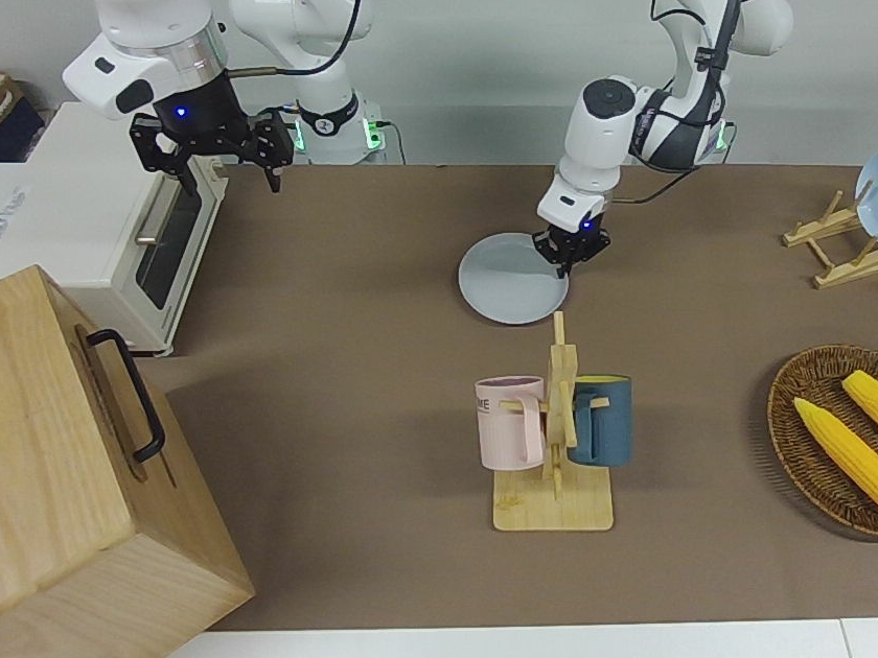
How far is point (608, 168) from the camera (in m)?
0.87
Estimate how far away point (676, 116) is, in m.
0.87
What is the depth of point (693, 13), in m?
0.85
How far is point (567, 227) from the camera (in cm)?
89.6
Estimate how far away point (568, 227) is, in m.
0.90
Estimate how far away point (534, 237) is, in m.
1.02
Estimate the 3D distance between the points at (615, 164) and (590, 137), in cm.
6.1
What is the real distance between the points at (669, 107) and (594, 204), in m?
0.17
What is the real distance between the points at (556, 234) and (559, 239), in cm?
1.6
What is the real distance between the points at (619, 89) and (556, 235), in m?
0.26
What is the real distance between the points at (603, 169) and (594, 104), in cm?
9.2
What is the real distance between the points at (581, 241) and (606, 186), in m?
0.14
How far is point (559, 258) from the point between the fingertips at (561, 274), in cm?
5.6
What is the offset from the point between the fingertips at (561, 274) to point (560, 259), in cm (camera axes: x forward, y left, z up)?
-5.1, 0.5, 2.3
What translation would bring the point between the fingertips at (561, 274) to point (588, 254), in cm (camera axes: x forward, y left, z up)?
-4.5, -4.2, 3.2
